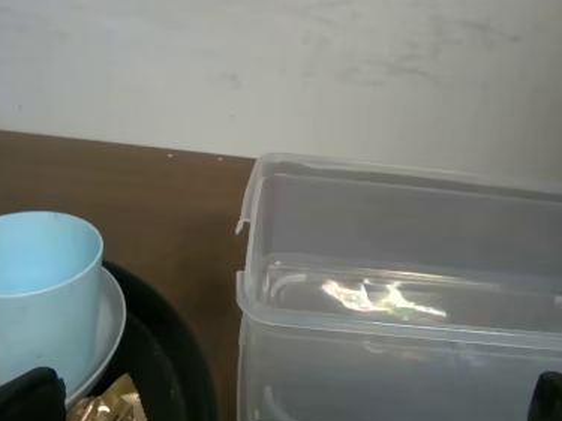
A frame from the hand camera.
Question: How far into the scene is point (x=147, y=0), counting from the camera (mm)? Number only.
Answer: 545

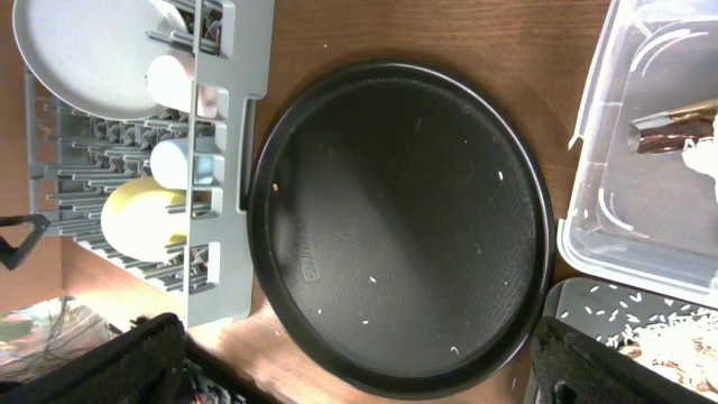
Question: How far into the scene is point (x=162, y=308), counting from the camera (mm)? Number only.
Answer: 659

